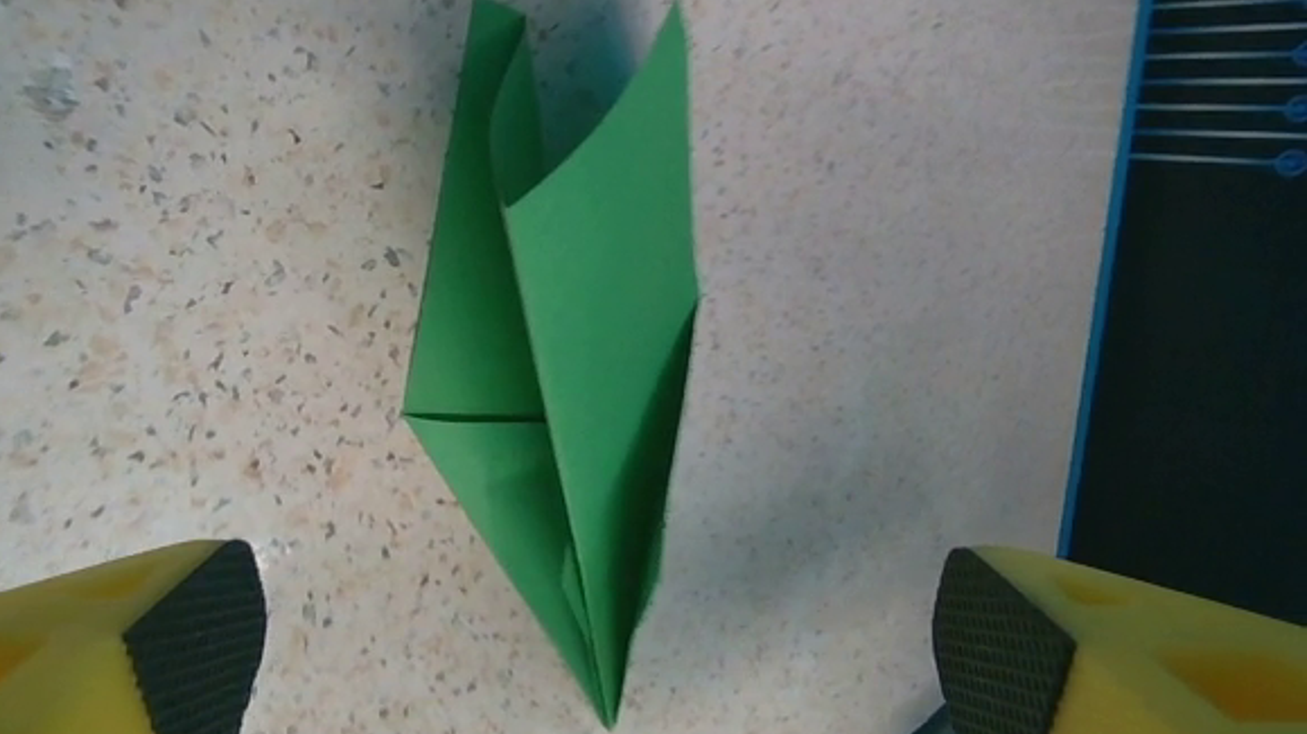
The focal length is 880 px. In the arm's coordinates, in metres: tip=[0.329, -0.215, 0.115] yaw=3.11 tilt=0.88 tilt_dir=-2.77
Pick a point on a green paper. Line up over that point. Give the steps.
Green paper: pixel (563, 290)
Going straight down, the gripper lands at: (182, 384)
Offset right in the image: about 0.070 m
Offset up in the image: about 0.012 m
Image right, in the arm's axes = (cos(yaw), sin(yaw)) = (cos(3.11), sin(3.11)) = (-1.000, 0.032)
Image up, in the arm's axes = (-sin(yaw), cos(yaw)) = (-0.032, -1.000)
Move = offset right * image right + offset up * image up = 0.070 * (-1.000, 0.032) + 0.012 * (-0.032, -1.000) = (-0.070, -0.010) m
Goal = tip + move = (0.329, -0.215) + (-0.070, -0.010) = (0.259, -0.225) m
Distance to move = sqrt((-0.070)^2 + (-0.010)^2) = 0.071 m
Already lined up (within 0.02 m)? 0.071 >= 0.02, so no
